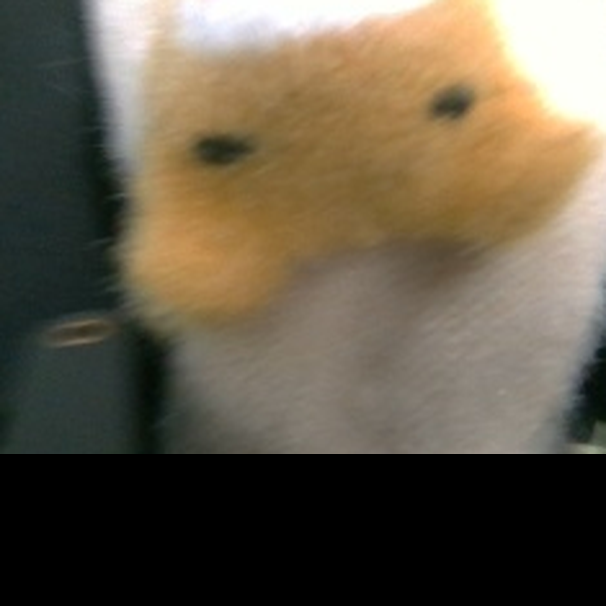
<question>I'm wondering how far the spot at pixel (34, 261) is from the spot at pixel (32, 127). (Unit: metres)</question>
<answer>roughly 0.031 m</answer>
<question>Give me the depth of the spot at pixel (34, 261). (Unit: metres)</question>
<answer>roughly 0.087 m</answer>
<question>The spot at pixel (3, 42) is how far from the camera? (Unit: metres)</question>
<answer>roughly 0.107 m</answer>
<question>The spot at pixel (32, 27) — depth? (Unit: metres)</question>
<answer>roughly 0.108 m</answer>
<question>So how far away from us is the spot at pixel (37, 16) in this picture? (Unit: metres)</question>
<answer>roughly 0.108 m</answer>
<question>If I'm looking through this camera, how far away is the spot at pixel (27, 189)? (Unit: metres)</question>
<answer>roughly 0.104 m</answer>
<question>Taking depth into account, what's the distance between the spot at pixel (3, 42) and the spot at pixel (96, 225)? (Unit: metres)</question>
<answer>roughly 0.046 m</answer>
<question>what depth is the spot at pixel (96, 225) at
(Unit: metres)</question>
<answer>roughly 0.088 m</answer>
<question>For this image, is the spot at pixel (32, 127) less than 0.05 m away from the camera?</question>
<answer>no</answer>
